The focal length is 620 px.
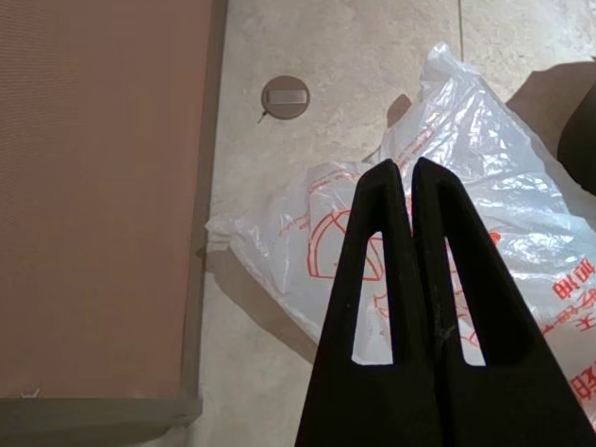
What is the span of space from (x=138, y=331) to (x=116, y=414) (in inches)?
2.82

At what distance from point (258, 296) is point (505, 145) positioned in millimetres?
301

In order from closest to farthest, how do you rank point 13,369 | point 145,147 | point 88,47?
1. point 13,369
2. point 88,47
3. point 145,147

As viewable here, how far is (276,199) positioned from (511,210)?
0.22m

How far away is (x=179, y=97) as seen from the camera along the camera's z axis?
58.3 centimetres

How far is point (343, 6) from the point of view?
0.79 meters

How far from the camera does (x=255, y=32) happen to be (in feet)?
2.54

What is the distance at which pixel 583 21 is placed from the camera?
30.50 inches

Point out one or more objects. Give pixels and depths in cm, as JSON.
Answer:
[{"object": "new bag", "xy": [558, 229], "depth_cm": 57.5}]

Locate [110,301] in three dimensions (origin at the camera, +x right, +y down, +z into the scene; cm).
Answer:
(-12.7, 5.3, 43.4)

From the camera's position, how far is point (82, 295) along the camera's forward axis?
39.1 cm

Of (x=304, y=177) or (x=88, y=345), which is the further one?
(x=304, y=177)

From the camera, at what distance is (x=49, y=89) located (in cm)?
35.2

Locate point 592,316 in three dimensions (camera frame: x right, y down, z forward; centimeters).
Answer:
(28.6, 9.1, 58.1)

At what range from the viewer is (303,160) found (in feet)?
2.37

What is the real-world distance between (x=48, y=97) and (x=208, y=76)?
1.165 feet

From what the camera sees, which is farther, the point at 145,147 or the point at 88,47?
the point at 145,147

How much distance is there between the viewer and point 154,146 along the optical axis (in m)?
0.51
